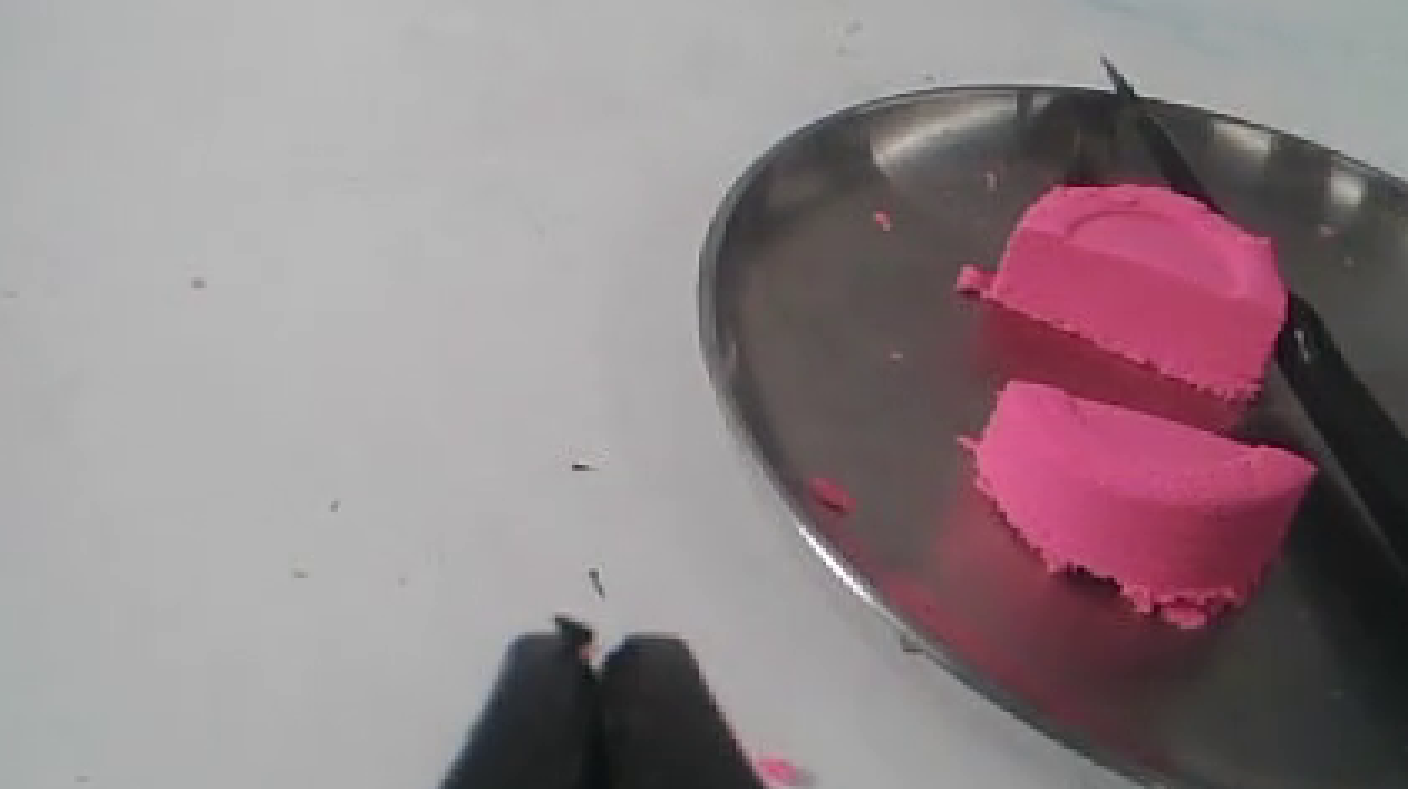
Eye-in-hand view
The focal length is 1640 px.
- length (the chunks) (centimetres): 6.6
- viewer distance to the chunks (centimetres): 40.6
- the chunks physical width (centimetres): 4.6
